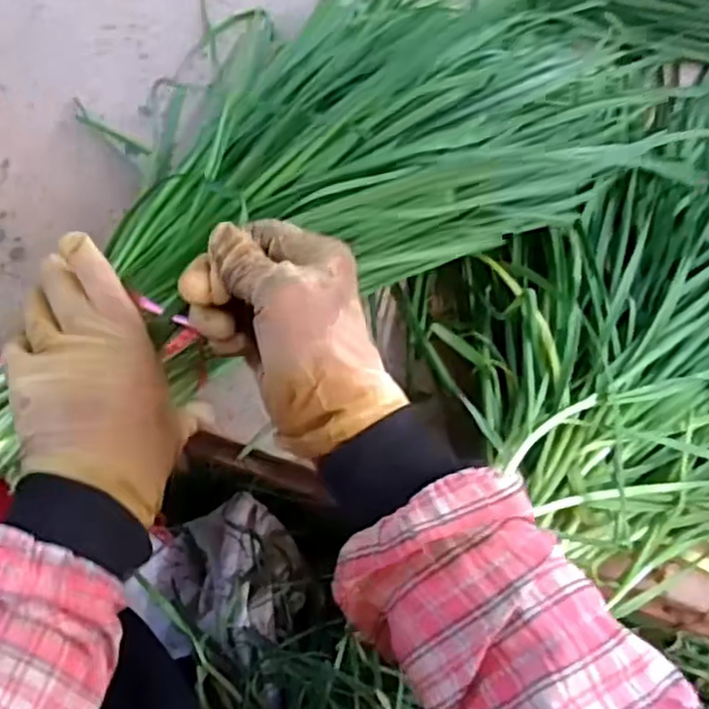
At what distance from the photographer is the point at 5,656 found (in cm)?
25.8

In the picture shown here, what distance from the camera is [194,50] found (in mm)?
571

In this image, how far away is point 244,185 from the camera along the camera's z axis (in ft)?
1.300

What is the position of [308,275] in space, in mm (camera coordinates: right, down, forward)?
(-23, -32, 308)

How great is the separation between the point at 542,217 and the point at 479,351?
9.9cm

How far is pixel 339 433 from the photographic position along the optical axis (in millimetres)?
300

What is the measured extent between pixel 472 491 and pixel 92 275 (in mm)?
225

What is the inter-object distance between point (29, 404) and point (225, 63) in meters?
0.346

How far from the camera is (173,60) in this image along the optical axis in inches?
22.25

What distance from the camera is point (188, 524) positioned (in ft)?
2.472

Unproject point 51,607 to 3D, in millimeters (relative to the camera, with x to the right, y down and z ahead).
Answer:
(-126, 105, 271)

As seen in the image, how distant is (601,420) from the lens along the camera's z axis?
424mm

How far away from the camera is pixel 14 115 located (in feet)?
1.705

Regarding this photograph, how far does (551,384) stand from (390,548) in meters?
0.182

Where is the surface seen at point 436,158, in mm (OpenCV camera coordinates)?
(41, -109, 434)

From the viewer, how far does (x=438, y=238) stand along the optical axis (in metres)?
0.448

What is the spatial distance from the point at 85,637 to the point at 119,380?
0.125 metres
